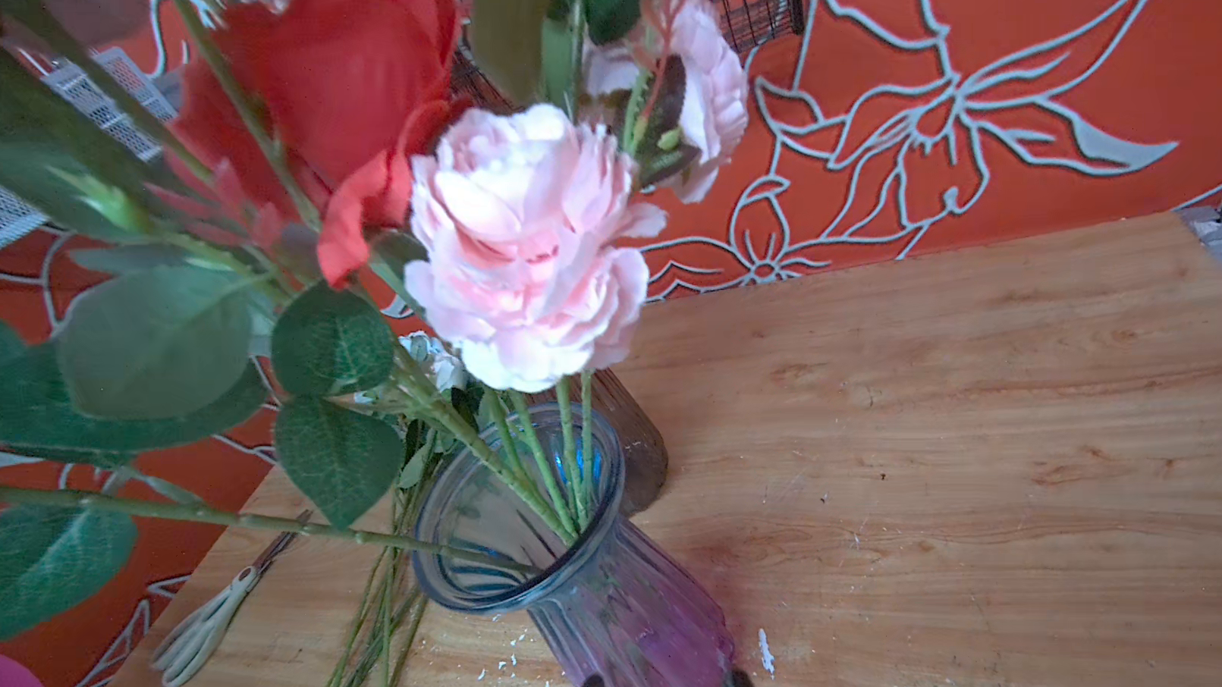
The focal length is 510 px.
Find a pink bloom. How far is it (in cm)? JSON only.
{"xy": [523, 287], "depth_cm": 12.9}
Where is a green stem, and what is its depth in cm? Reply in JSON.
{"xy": [68, 502], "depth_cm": 14.2}
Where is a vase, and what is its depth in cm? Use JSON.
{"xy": [629, 622], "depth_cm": 26.2}
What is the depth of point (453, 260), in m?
0.13
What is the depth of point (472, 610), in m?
0.19
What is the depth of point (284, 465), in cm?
13.1
